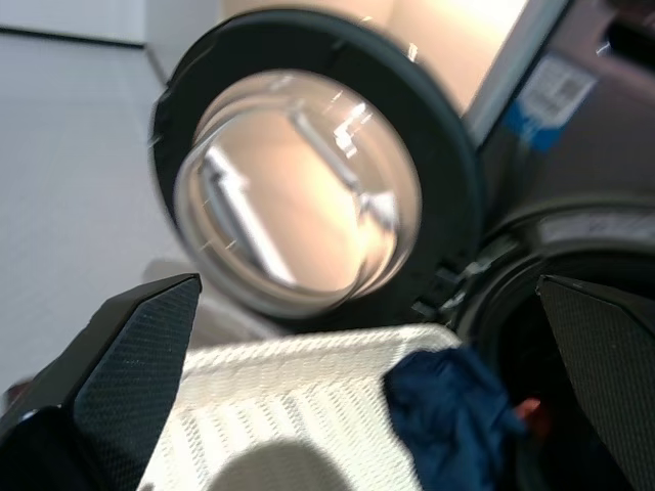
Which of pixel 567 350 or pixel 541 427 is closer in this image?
pixel 567 350

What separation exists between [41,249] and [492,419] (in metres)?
0.885

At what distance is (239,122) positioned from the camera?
0.417 metres

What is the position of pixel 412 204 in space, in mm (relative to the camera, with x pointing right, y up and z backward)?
(91, 48, -424)

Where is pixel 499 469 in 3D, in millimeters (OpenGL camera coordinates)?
(174, -221, -400)

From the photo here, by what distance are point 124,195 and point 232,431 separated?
0.840 meters

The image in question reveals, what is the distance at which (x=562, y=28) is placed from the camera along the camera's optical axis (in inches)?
13.99

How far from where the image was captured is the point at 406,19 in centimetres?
47.9

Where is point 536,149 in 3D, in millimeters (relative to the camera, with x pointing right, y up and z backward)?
(206, 98, -391)

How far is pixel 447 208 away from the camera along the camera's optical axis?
416 mm

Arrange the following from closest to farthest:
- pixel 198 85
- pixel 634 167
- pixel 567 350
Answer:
pixel 567 350, pixel 634 167, pixel 198 85

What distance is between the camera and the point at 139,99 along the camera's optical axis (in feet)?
4.438

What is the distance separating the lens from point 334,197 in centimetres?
42.5

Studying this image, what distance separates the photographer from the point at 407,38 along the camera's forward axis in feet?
1.588

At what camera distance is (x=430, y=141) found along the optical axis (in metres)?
0.386

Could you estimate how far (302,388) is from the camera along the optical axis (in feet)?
1.388

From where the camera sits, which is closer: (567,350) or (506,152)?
(567,350)

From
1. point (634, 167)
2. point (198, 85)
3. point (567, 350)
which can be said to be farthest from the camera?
point (198, 85)

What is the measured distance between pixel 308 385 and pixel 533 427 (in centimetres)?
26.8

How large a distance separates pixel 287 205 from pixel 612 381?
392mm

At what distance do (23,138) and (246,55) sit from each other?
94.2 centimetres

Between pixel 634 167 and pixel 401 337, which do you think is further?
pixel 401 337

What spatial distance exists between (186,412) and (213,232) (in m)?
0.212
